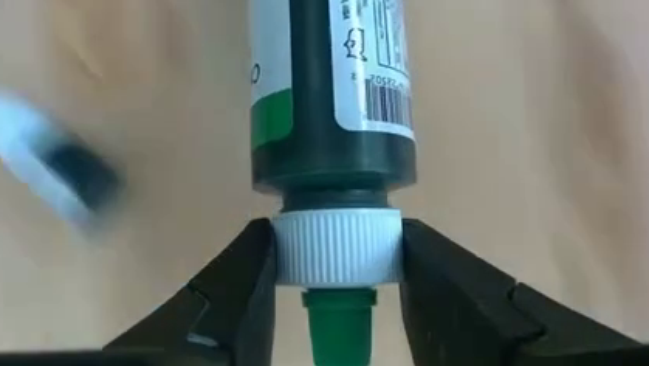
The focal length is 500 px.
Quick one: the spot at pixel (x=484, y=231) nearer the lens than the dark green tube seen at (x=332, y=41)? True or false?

false

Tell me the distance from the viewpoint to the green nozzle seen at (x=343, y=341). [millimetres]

95

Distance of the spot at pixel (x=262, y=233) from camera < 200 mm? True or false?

true

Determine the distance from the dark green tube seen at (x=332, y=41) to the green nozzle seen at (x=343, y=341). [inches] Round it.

2

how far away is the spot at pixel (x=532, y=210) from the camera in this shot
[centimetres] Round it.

13

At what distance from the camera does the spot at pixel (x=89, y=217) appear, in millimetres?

145

